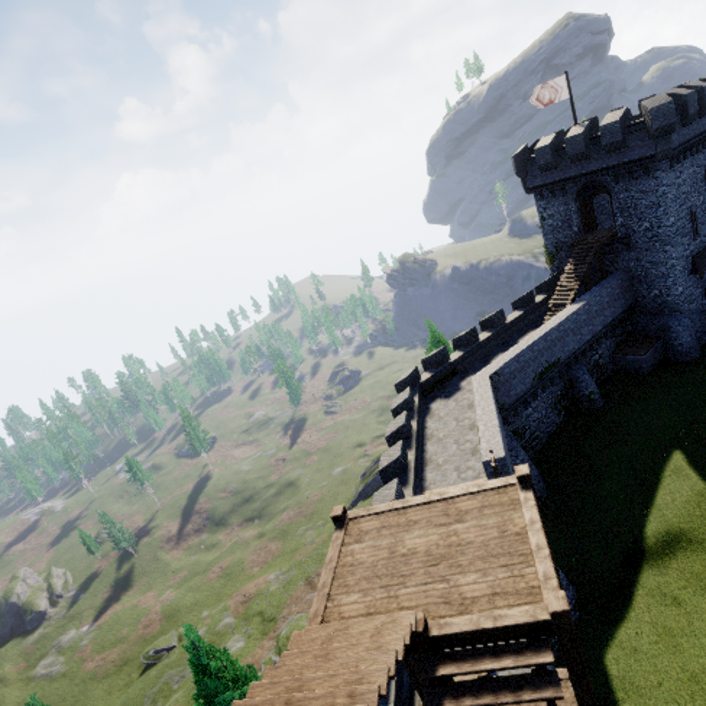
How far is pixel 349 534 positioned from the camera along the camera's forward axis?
9.18 metres

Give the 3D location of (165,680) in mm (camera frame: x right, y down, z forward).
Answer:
(-19361, 34337, 48146)

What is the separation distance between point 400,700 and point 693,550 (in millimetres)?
16103

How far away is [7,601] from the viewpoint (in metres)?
73.0

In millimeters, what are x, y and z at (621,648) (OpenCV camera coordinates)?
(11119, 12264, 17789)

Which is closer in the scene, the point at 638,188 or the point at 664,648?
the point at 664,648

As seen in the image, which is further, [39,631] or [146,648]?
[39,631]

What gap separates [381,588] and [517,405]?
72.7 ft

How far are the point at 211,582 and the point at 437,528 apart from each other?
67.0 metres

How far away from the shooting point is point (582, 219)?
34.9 meters

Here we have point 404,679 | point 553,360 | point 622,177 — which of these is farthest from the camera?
point 622,177

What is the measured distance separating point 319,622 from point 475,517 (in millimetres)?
3234

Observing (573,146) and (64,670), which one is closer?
(573,146)

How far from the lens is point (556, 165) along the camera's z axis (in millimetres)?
33727

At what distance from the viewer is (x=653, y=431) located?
86.1 feet

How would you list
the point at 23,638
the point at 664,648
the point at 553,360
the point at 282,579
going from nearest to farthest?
the point at 664,648 → the point at 553,360 → the point at 282,579 → the point at 23,638

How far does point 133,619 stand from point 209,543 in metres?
17.1

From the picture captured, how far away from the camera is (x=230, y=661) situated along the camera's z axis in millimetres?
18035

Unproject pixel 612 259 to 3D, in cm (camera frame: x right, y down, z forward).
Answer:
(1971, -695, 3402)

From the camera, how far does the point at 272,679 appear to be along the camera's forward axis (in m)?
5.70

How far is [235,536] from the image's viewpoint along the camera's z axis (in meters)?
78.4

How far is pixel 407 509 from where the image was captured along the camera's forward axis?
9.18 metres

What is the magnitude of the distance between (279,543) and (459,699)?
217ft
